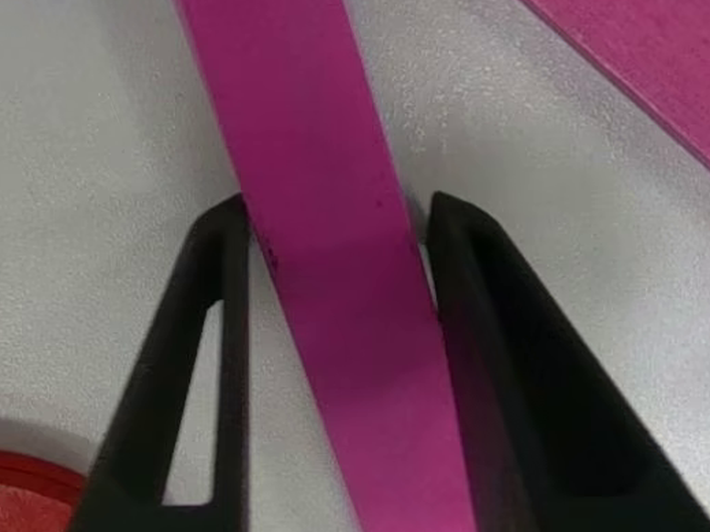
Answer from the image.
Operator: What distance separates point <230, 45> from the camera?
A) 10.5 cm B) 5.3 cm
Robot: A
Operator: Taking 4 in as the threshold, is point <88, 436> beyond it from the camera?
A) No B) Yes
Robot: B
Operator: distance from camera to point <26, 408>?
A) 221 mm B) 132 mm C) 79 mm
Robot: B
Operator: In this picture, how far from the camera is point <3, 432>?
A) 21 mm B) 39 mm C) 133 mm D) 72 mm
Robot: C
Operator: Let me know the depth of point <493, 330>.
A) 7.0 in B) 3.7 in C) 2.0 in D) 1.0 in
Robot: B
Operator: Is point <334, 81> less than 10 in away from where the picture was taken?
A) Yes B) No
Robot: A
